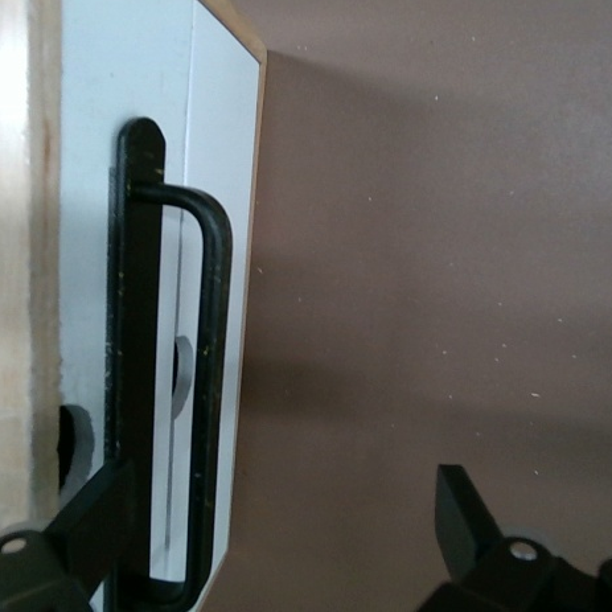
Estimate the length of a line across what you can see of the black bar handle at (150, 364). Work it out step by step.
Real span ≈ 3.6 cm
Endpoints: (110, 364), (223, 366)
Span in pixels = √((223 − 110)² + (366 − 364)²) = 113 px
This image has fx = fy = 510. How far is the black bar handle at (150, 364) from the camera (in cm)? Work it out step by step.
Distance = focal length × real span / span in pixels = 510 × 3.6 / 113 = 16.2 cm
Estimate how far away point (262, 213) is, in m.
0.331
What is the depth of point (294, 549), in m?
0.369
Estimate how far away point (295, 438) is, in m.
0.354
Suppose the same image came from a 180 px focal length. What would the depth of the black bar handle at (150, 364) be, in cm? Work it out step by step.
Distance = focal length × real span / span in pixels = 180 × 3.6 / 113 = 5.7 cm
